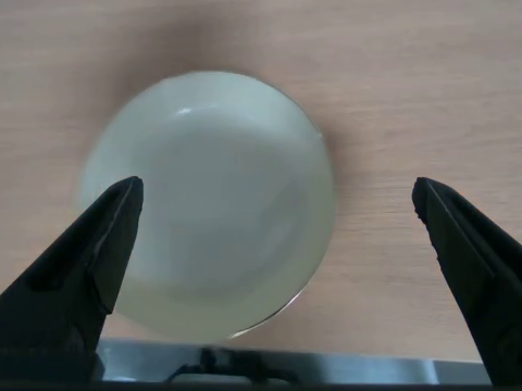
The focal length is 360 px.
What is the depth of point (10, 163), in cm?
25.6
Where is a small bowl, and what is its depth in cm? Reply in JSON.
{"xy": [212, 201], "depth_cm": 21.9}
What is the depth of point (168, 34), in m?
0.260
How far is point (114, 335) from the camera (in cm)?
21.1
